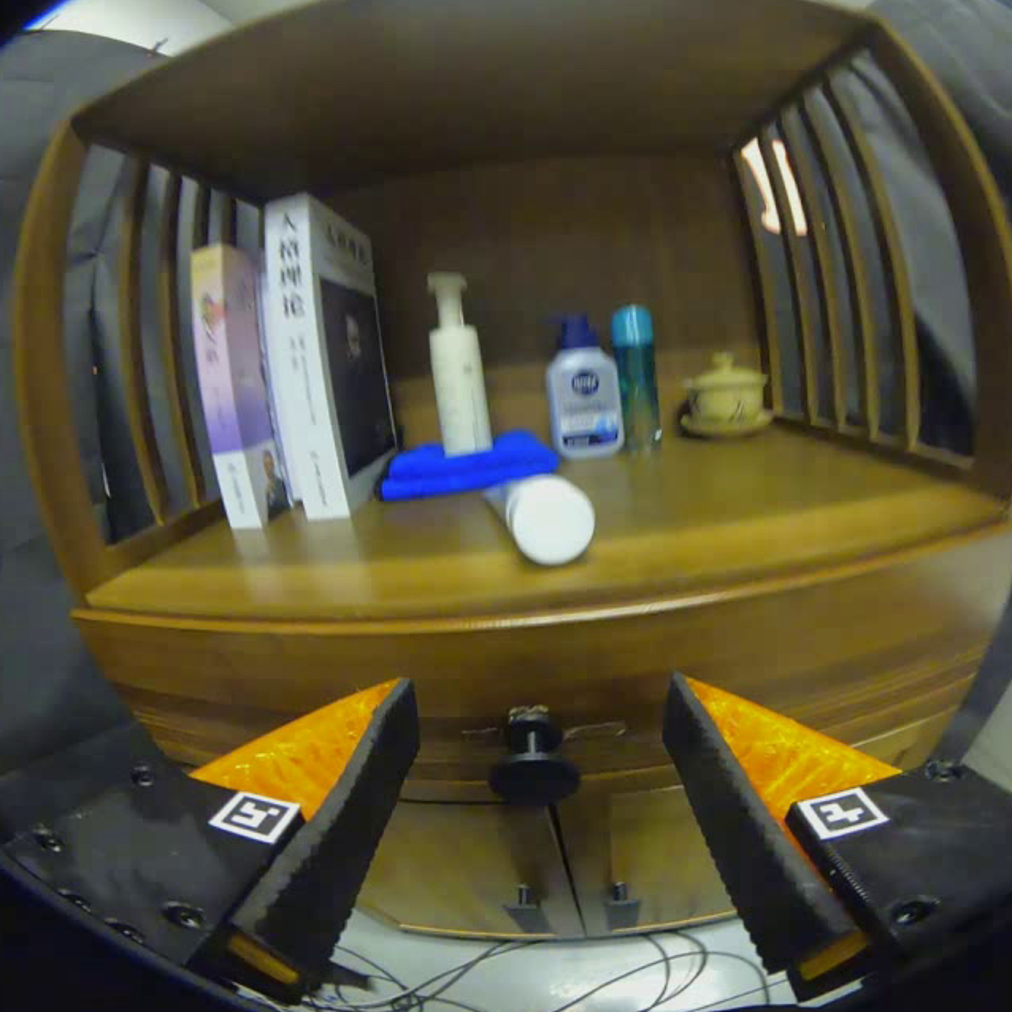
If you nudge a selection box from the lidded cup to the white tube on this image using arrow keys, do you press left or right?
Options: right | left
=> left
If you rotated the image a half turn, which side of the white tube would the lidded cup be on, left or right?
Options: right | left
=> left
